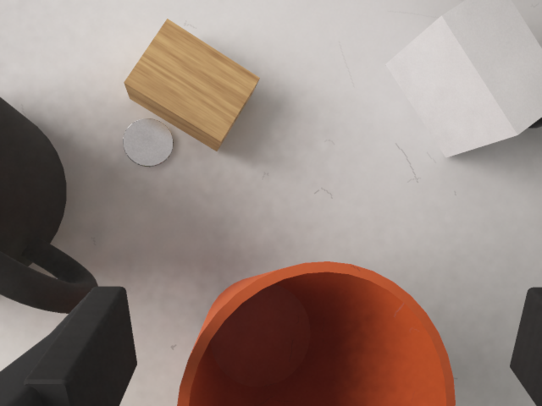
The camera sees the spot at pixel 141,280 at a depth of 21.1 cm.
Of the spot at pixel 378,70 and the cup at 318,343, the shallower in depth is the cup at 318,343.
Seen from the camera, the spot at pixel 255,2 lies at a depth of 23.5 cm.
The estimated depth of the block at 190,85 from the camera is 20.1 cm.
Measured from the camera, the coin at 147,142 is 21.5 cm away.
From where the picture was taken, the spot at pixel 405,345 is about 14.4 cm away.
The actual distance between the spot at pixel 255,2 and the block at 190,85 is close to 7.0 cm.
The spot at pixel 518,315 has a depth from the camera of 25.1 cm.
